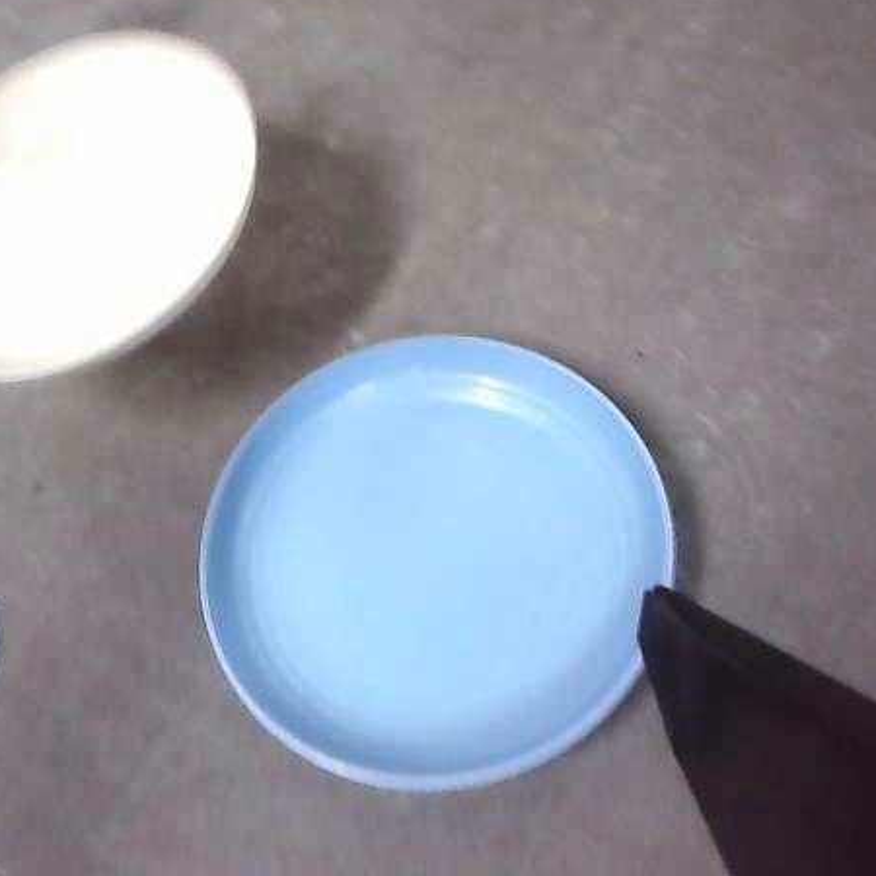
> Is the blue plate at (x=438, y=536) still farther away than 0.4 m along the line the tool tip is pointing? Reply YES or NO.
NO
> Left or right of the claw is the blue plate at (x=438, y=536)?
right
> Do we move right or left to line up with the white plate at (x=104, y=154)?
left
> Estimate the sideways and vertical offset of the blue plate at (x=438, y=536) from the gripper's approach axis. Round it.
right by 0.05 m / down by 0.12 m
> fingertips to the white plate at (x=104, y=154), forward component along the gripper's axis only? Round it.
0.38 m
